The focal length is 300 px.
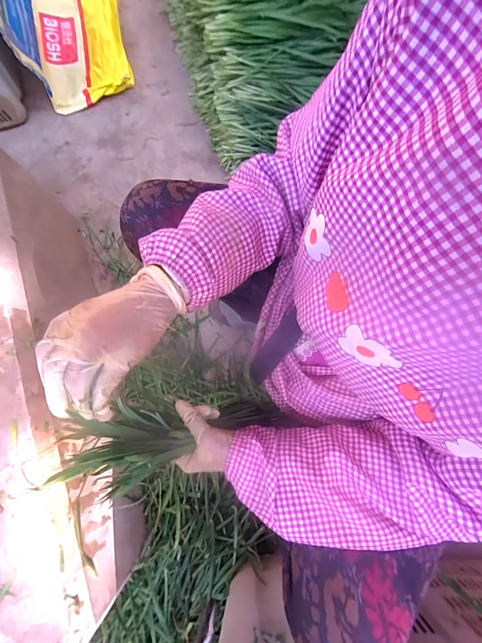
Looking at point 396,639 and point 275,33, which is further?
point 275,33

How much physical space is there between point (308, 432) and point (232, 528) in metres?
0.362

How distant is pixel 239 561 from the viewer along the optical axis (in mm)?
567

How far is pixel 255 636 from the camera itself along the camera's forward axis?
0.394 metres

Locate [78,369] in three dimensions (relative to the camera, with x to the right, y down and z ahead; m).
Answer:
(-0.130, 0.039, 0.245)

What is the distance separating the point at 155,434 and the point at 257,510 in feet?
0.495

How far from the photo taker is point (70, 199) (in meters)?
0.814

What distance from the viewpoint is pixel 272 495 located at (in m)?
0.330

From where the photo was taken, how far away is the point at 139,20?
3.101 feet

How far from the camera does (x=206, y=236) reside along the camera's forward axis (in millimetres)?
287

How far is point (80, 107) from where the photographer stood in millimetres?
864

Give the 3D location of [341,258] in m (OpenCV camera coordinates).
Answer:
(0.078, -0.049, 0.236)

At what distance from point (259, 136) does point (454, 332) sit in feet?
2.183

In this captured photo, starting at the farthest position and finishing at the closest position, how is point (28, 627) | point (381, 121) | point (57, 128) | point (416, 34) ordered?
point (57, 128) → point (28, 627) → point (381, 121) → point (416, 34)

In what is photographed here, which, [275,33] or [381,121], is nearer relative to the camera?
[381,121]

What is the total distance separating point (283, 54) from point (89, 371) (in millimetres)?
748

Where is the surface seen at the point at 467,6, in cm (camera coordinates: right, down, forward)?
(10.1, -14.1, 13.6)

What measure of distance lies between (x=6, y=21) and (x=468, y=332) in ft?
3.596

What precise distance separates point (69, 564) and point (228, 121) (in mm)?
853

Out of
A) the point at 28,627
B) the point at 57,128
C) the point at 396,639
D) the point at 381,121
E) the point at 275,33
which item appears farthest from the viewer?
the point at 57,128

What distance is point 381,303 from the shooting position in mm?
204

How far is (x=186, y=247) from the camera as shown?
277mm
